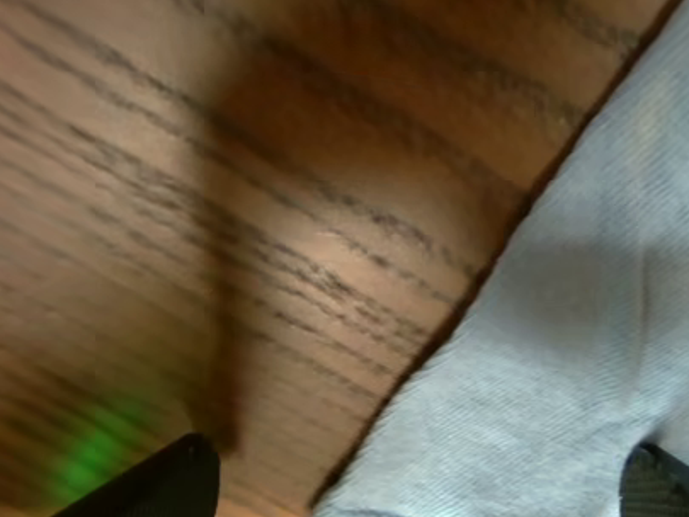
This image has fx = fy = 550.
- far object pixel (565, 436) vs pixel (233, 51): pixel (565, 436)
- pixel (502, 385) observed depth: 8.2 cm
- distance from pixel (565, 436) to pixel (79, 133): 8.2 cm
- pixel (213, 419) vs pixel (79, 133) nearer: pixel (79, 133)
